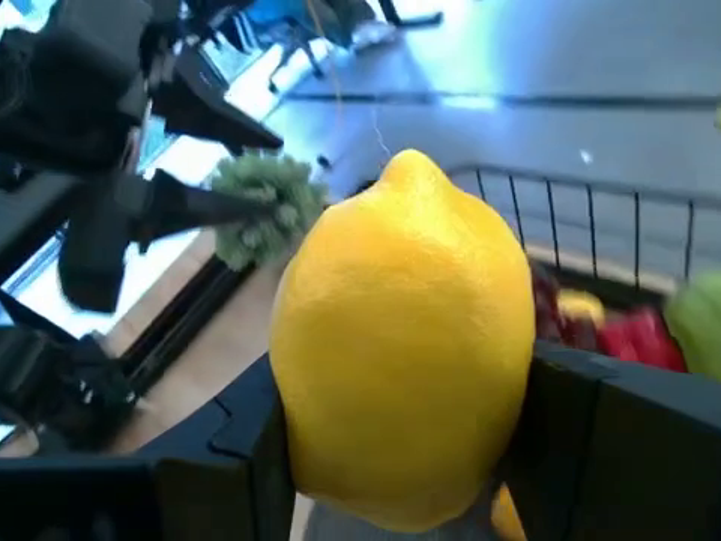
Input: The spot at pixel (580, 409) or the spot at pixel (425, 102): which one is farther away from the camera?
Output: spot at pixel (425, 102)
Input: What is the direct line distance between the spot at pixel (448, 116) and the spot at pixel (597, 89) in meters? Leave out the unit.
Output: 0.62
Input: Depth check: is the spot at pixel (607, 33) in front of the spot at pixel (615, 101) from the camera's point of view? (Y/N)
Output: N.
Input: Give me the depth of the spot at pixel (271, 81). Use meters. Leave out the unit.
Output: 3.32
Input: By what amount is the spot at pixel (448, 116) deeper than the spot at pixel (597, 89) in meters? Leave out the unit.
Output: 0.34
